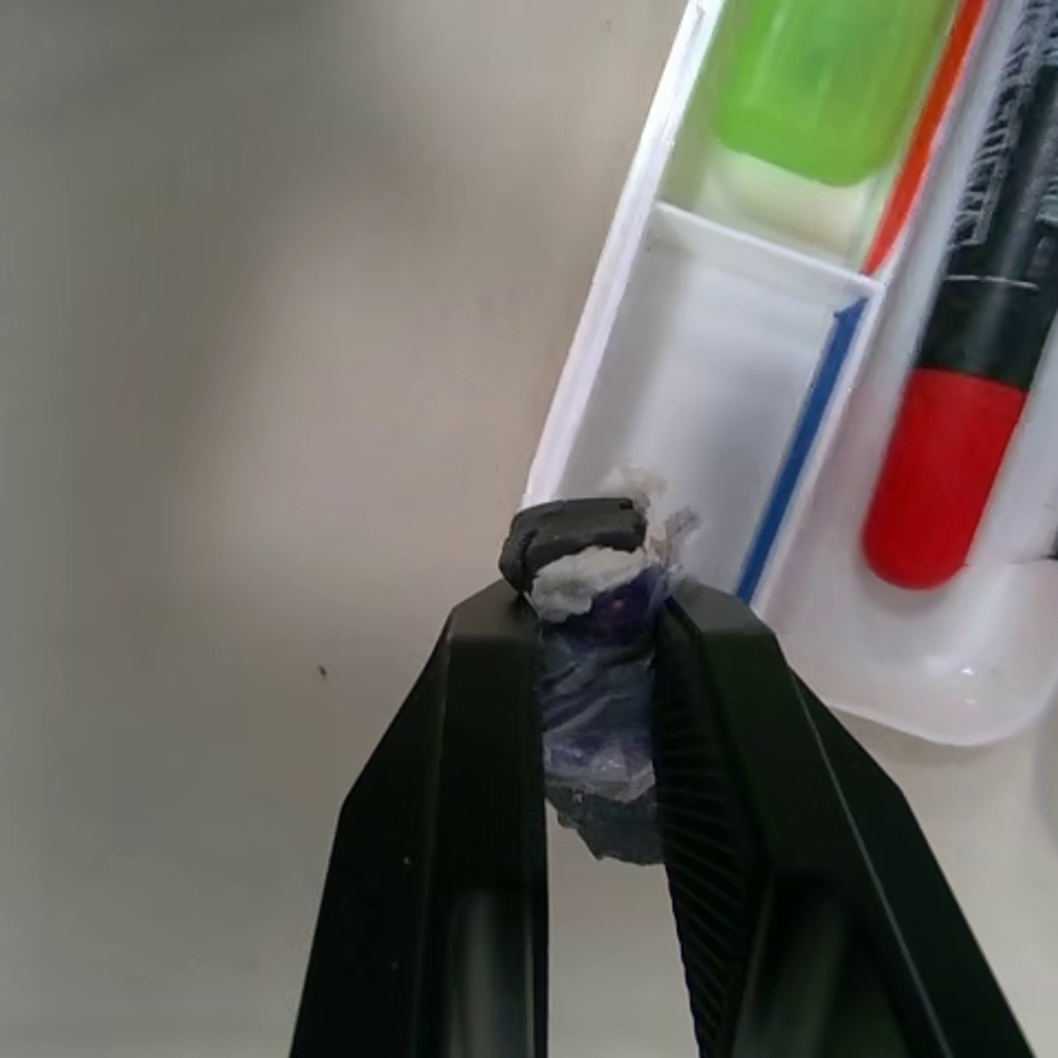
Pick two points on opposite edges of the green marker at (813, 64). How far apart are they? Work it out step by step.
Physical size ≈ 2.9 cm
Edges: (741, 38), (917, 103)
Apparent size = √((917 - 741)² + (103 - 38)²) = 188 px
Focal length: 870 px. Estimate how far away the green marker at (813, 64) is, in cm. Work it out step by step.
Distance from the camera = focal length · physical size / apparent size = 870 · 2.9 / 188 = 13.4 cm
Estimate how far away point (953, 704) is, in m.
0.147
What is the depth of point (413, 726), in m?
0.070
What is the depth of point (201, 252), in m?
0.150
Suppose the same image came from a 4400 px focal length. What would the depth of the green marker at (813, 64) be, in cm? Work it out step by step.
Distance from the camera = focal length · physical size / apparent size = 4400 · 2.9 / 188 = 67.9 cm
